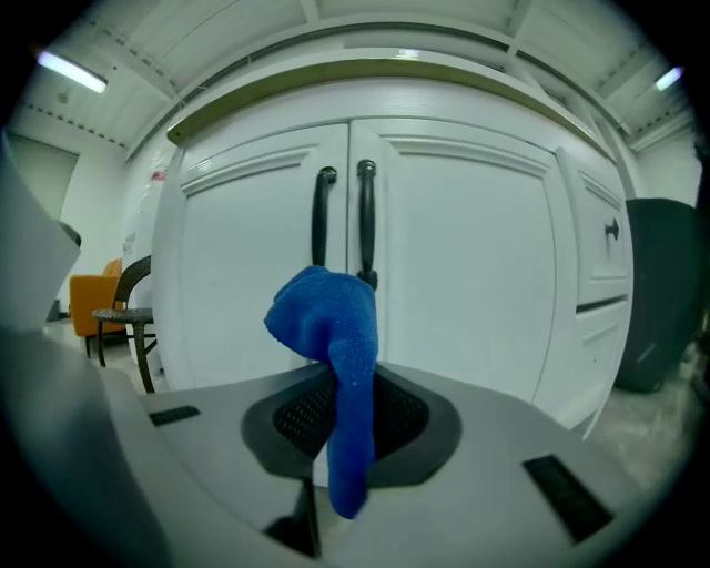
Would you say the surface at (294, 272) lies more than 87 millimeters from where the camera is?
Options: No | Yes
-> Yes
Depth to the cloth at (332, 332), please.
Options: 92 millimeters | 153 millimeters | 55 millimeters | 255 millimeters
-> 92 millimeters
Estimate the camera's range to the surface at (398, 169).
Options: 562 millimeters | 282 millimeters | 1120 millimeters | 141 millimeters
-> 141 millimeters
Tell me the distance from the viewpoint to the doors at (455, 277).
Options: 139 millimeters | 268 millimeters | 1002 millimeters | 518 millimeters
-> 139 millimeters
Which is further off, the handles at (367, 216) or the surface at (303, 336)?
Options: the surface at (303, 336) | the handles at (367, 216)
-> the handles at (367, 216)
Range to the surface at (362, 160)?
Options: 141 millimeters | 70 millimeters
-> 141 millimeters
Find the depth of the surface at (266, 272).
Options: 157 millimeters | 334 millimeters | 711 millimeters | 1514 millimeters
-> 157 millimeters
